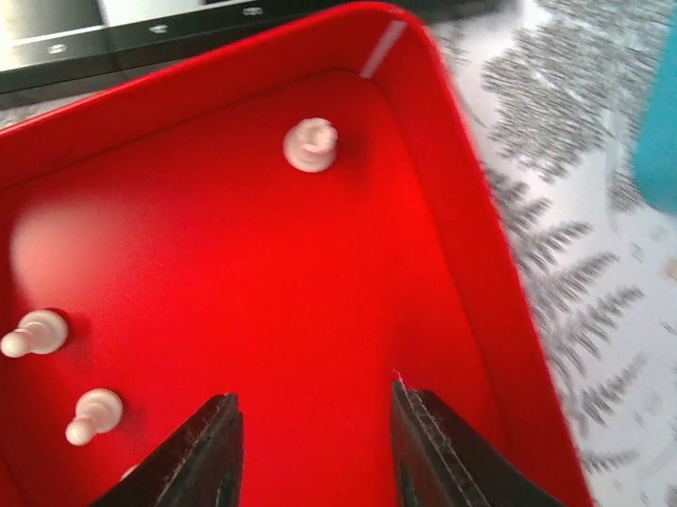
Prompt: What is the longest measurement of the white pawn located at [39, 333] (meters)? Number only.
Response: 0.021

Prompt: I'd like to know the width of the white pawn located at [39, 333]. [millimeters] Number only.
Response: 15

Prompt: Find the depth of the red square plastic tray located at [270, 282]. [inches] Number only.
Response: 6.7

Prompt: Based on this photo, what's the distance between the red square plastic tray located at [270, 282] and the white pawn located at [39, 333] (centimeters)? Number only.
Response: 8.1

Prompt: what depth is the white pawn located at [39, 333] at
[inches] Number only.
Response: 6.1

